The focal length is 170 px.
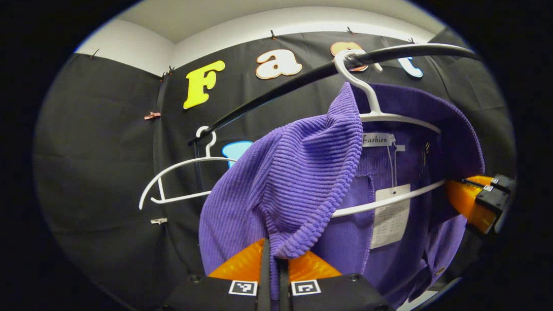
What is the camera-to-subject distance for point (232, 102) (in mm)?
754

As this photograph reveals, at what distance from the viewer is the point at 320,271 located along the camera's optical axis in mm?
75

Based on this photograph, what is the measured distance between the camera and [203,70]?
807 mm

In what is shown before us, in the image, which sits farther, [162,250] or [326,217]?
[162,250]

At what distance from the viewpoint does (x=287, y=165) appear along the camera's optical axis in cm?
10.9

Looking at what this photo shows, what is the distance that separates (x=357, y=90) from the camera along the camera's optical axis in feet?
0.44

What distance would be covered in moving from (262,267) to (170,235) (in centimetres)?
110.8

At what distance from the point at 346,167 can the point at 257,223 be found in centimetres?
8.4

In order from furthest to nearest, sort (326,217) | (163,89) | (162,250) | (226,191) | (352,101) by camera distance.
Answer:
(163,89) > (162,250) > (226,191) > (352,101) > (326,217)

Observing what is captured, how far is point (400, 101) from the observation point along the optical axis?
0.12 m

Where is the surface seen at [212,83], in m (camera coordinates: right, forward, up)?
(-0.355, 0.783, 0.466)

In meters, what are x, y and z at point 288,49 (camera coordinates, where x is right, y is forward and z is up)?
(0.069, 0.725, 0.677)

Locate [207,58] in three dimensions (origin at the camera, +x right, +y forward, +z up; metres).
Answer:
(-0.446, 0.819, 0.734)

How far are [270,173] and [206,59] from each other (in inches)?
43.92

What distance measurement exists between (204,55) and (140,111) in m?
0.61

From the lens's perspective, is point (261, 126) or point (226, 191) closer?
point (226, 191)

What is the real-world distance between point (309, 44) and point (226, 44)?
0.57 metres

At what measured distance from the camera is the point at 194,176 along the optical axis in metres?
0.78

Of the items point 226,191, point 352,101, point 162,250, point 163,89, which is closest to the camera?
point 352,101

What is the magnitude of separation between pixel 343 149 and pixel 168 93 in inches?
46.14

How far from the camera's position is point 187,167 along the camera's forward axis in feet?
2.57

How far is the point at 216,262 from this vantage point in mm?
115

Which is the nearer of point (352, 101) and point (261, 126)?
point (352, 101)
